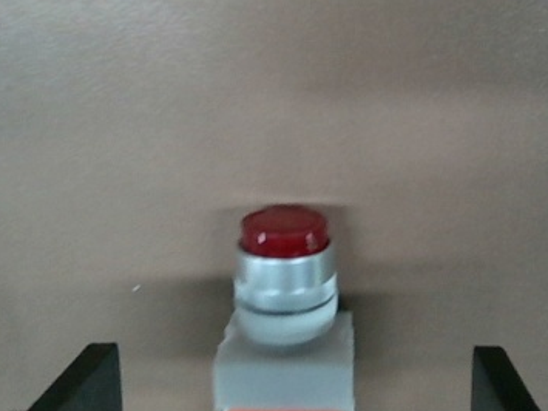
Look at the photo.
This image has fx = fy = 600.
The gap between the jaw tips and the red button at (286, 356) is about 1.1 cm.
